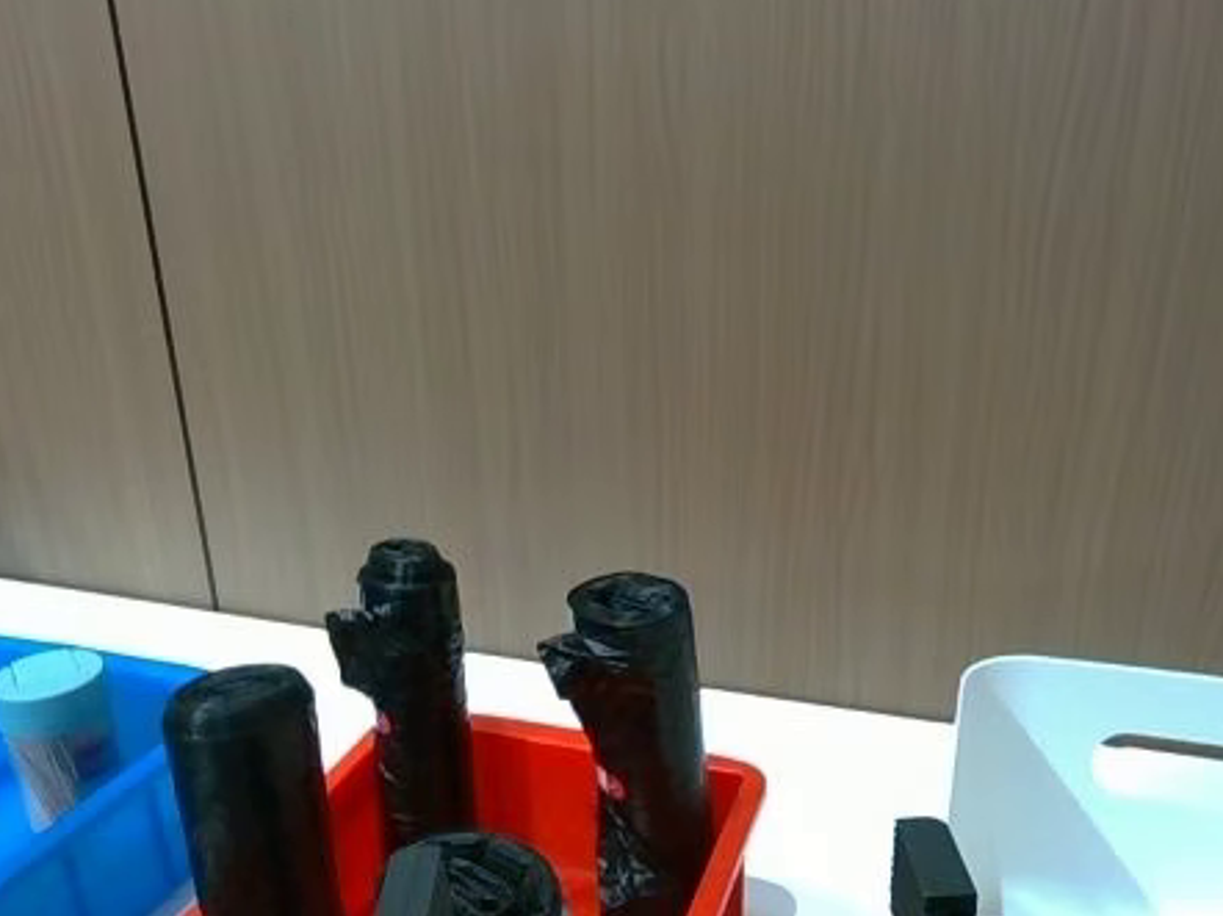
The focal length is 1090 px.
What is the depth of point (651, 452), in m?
0.61
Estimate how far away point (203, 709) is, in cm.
32.4
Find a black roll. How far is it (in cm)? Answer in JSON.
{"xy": [242, 729], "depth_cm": 32.4}
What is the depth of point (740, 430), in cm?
59.5
